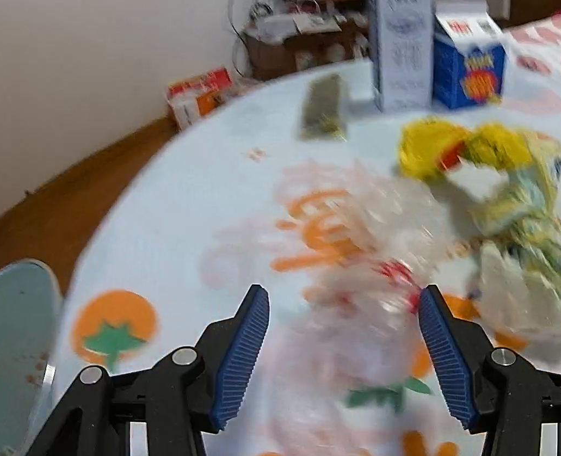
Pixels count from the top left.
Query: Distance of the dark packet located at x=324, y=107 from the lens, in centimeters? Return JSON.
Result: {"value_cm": 31.2}
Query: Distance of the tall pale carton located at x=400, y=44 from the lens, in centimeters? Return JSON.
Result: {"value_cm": 26.6}
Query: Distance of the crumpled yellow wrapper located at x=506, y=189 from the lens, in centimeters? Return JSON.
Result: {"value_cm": 15.8}
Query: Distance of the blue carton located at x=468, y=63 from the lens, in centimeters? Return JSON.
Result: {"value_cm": 25.8}
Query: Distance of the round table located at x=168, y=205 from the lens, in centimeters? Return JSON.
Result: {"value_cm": 26.0}
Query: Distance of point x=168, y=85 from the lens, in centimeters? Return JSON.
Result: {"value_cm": 179.6}
